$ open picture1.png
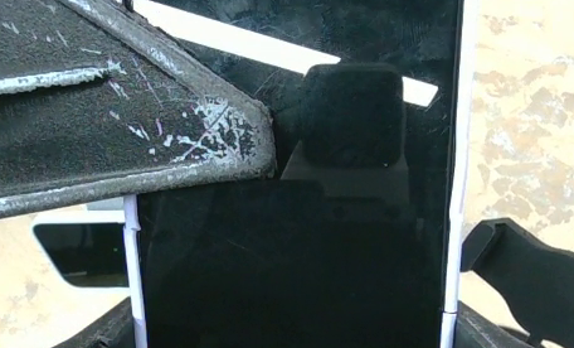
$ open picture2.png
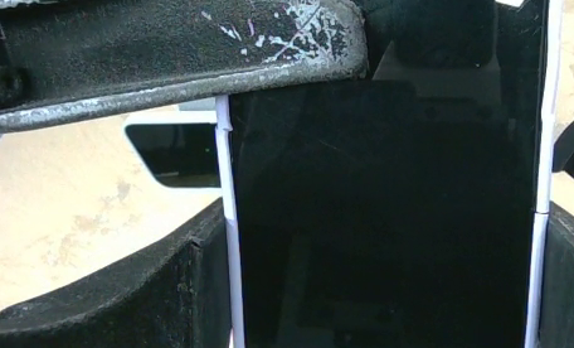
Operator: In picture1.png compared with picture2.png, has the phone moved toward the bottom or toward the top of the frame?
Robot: toward the bottom
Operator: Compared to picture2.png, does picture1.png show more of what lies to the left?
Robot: no
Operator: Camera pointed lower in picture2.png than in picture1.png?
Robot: yes
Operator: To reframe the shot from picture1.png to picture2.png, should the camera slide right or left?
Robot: left
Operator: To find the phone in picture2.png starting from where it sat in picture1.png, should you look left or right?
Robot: right
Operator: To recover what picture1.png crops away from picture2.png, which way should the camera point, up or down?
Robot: down
